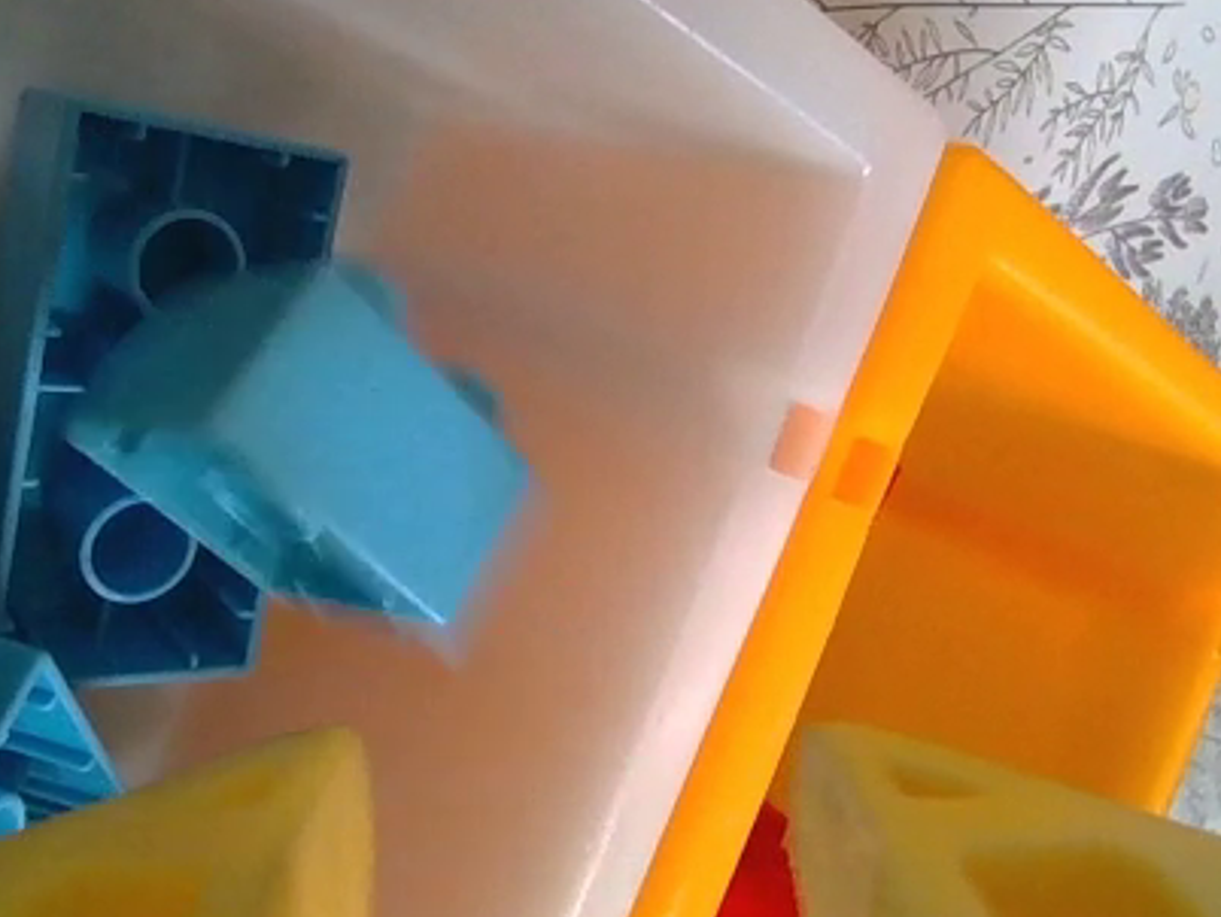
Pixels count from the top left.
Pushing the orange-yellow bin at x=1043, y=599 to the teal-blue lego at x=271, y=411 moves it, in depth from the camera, closer
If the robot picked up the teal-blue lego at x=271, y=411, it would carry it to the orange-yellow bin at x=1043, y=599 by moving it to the right in the frame.
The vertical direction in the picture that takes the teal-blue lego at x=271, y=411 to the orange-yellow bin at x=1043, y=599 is down.
